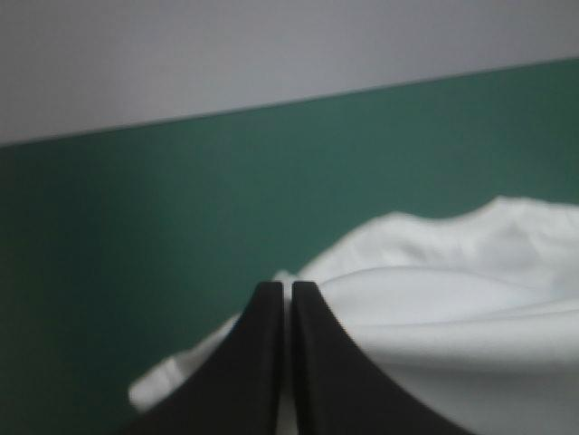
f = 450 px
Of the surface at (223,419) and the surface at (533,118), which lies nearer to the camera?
The surface at (223,419)

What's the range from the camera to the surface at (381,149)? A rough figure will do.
0.51 m

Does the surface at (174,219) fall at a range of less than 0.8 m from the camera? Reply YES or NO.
YES

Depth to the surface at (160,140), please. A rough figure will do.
0.49 m

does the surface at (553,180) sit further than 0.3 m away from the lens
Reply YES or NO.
YES

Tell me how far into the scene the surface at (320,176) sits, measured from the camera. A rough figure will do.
0.48 m

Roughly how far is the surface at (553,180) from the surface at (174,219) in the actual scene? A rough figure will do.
0.41 m

